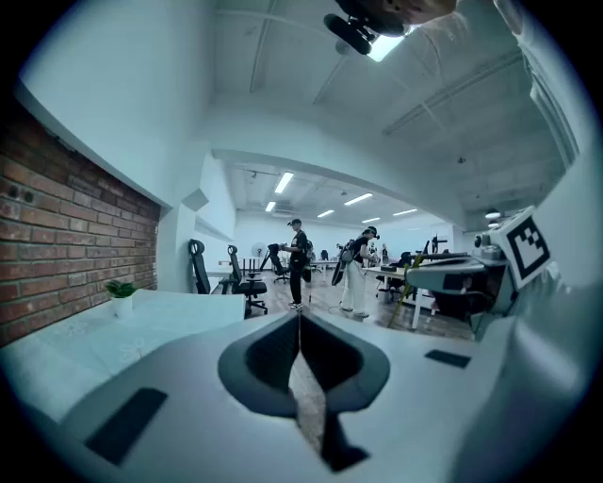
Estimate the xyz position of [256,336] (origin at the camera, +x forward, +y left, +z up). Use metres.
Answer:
(0.066, 0.023, -0.051)

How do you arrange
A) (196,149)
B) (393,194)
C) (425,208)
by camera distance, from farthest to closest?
(425,208) → (393,194) → (196,149)

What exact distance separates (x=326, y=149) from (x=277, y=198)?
10.751ft

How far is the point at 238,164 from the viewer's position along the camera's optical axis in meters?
2.79

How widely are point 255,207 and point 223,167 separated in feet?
7.23

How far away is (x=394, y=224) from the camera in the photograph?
4393 mm

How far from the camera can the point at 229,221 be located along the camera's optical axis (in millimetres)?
3584

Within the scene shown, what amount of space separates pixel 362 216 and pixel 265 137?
429.2 centimetres

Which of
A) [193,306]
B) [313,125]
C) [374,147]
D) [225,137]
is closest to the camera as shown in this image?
[193,306]

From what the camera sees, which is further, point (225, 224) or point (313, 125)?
point (225, 224)

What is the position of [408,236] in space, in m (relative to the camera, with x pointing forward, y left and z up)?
(3.984, -3.513, 0.181)

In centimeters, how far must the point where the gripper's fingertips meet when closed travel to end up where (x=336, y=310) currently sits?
264.0

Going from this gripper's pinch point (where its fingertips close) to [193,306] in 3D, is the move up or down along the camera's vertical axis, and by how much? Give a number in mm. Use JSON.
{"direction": "down", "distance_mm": 310}

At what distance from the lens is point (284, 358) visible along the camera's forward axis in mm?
81

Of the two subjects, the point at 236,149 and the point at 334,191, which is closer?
the point at 236,149

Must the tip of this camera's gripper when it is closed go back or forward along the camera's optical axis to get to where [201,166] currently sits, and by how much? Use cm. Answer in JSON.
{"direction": "forward", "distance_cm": 95.5}

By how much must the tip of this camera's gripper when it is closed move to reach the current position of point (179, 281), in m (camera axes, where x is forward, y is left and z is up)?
(0.916, 1.096, -0.304)

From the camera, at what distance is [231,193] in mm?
3580

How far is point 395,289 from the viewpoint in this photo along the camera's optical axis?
2.61 m

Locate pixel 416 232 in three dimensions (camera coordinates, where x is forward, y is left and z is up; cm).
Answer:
(388.0, -379.6, 30.5)

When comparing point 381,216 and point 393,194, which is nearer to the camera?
point 393,194

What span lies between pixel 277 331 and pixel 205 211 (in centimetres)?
222.9

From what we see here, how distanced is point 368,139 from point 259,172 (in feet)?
8.06

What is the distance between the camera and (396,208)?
4.17 m

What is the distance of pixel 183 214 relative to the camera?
1.08 m

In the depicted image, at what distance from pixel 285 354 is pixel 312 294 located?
3418 mm

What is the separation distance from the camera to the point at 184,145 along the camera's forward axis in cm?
92.3
